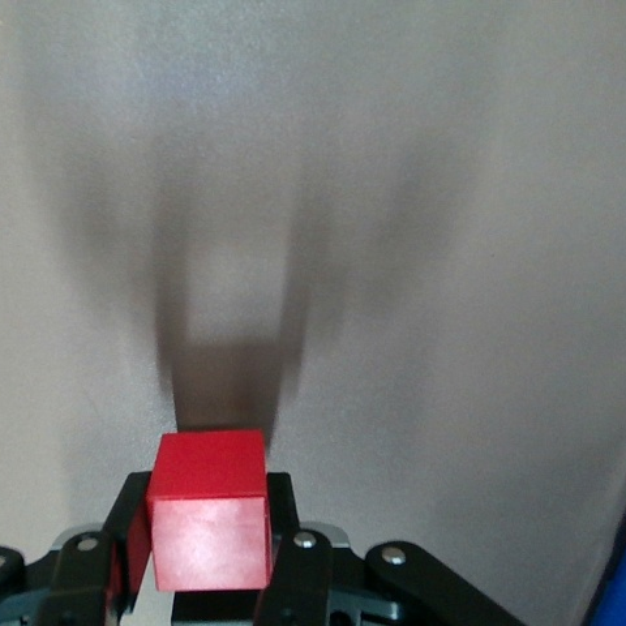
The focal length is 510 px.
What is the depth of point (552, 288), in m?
0.173
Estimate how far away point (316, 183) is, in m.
0.162
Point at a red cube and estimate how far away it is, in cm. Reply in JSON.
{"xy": [208, 485], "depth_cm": 14.3}
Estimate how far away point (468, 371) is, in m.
0.183
